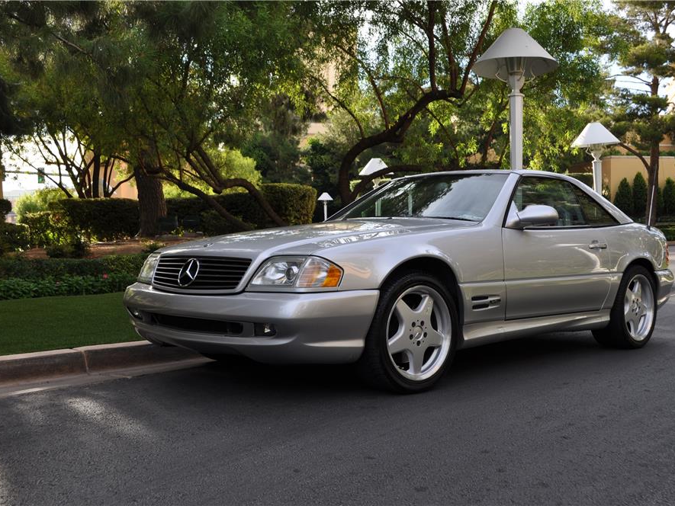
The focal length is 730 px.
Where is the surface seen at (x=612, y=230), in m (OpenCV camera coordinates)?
(2.37, -0.19, 6.23)

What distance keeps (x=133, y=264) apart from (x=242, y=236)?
799cm

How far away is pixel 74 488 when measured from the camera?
10.4 ft

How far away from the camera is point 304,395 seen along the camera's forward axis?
4747 millimetres

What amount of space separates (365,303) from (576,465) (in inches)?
60.7

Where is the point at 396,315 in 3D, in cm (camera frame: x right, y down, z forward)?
(38, 41, 470)

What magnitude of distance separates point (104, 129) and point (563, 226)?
8.98m

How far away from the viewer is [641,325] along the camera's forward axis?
6561mm

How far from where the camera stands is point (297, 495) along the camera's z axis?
10.0 feet

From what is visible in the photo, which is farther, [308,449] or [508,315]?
[508,315]

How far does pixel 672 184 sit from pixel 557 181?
145ft

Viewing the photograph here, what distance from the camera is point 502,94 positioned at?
1466 cm

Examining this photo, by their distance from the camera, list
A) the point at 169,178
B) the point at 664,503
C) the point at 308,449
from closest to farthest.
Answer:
the point at 664,503 < the point at 308,449 < the point at 169,178

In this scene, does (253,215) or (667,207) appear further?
(667,207)

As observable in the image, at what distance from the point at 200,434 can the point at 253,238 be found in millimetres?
1441

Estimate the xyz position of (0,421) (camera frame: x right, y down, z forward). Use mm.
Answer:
(-1952, 974, 4254)

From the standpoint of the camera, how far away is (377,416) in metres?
4.21

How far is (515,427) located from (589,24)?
12.0m

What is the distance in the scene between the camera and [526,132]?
16.4 m

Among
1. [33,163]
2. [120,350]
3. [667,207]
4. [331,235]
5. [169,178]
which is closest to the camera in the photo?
[331,235]

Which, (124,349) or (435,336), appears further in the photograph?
(124,349)

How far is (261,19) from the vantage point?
35.9ft

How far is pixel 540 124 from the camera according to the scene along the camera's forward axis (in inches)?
634
